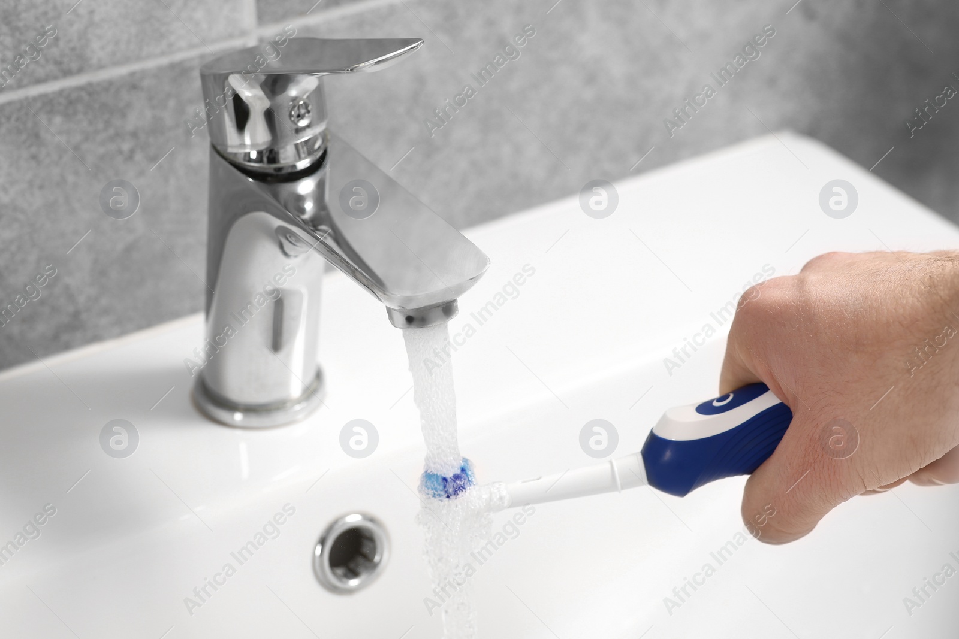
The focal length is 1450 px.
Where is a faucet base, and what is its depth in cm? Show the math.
Pixel: (259, 411)
Opposite edges: (198, 409), (322, 402)
Apparent span = sqrt((322 - 198)**2 + (409 - 402)**2) = 124 px
Real span ~ 5.3 cm
Distance from the camera = focal length * real span / apparent span = 1450 * 5.3 / 124 = 62.0 cm
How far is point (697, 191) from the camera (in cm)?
76.9
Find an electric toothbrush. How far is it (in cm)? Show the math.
Pixel: (678, 450)
Opposite edges: (503, 507), (790, 415)
Apparent span = sqrt((790 - 503)**2 + (507 - 415)**2) = 301 px
Real span ~ 11.5 cm
Distance from the camera = focal length * real span / apparent span = 1450 * 11.5 / 301 = 55.4 cm
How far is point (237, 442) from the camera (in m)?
0.61
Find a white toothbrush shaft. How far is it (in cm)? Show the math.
Pixel: (579, 482)
Opposite edges: (509, 496), (645, 469)
Apparent span = sqrt((645 - 509)**2 + (496 - 469)**2) = 139 px
Real span ~ 5.3 cm
Distance from the camera = focal length * real span / apparent span = 1450 * 5.3 / 139 = 55.3 cm
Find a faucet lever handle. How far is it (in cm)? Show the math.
Pixel: (283, 97)
Opposite edges: (210, 137), (417, 38)
Apparent span = sqrt((417 - 210)**2 + (137 - 38)**2) = 229 px
Real span ~ 8.2 cm
Distance from the camera = focal length * real span / apparent span = 1450 * 8.2 / 229 = 51.9 cm
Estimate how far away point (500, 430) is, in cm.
62.6
